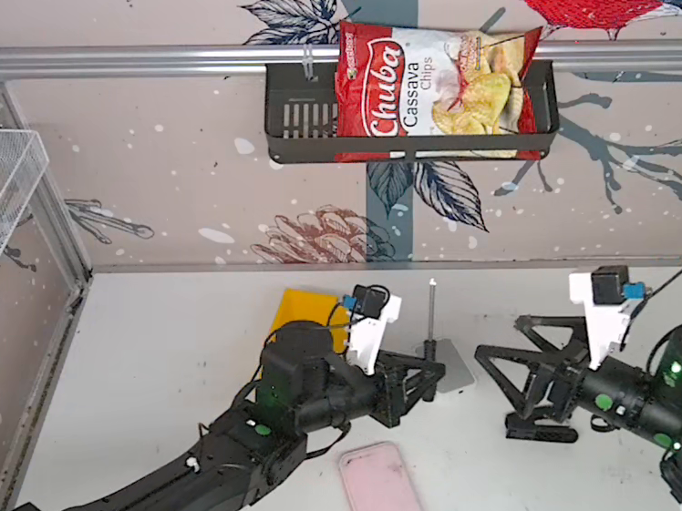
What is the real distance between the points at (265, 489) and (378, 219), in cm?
67.9
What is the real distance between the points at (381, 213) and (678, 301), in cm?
55.8
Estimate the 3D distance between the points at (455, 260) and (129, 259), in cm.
62.2
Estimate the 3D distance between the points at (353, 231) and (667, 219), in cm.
57.5
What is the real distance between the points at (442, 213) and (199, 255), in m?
0.46
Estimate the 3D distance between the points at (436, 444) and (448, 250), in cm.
41.6
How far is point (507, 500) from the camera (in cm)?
94.7
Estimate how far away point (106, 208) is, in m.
1.18
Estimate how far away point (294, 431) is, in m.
0.65
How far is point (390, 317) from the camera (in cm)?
71.5
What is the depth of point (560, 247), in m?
1.26
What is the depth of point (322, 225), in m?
1.22
